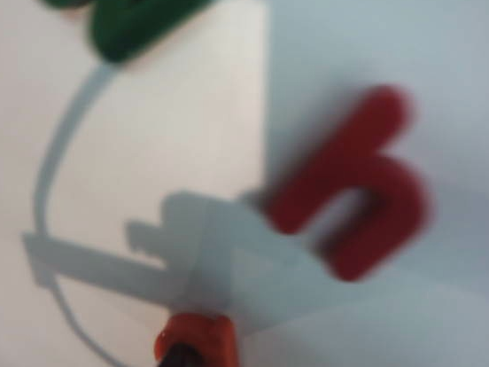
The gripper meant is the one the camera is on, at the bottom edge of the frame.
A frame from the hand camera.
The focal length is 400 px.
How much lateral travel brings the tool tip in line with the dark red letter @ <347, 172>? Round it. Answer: 1 inch to the right
